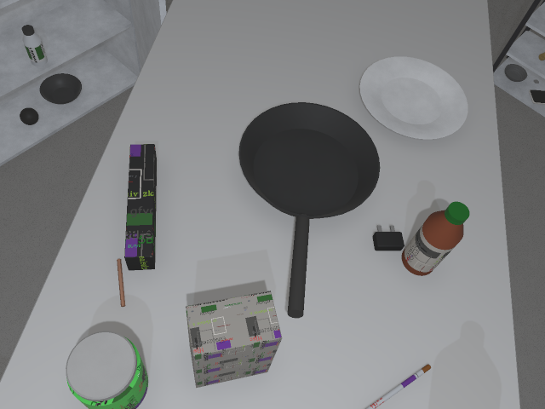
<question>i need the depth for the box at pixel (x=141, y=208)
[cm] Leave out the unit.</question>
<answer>76.4</answer>
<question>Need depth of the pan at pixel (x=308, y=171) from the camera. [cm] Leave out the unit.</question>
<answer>88.5</answer>
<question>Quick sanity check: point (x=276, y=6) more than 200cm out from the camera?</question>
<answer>No.</answer>
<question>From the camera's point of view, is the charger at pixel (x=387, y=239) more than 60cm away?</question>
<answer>Yes.</answer>
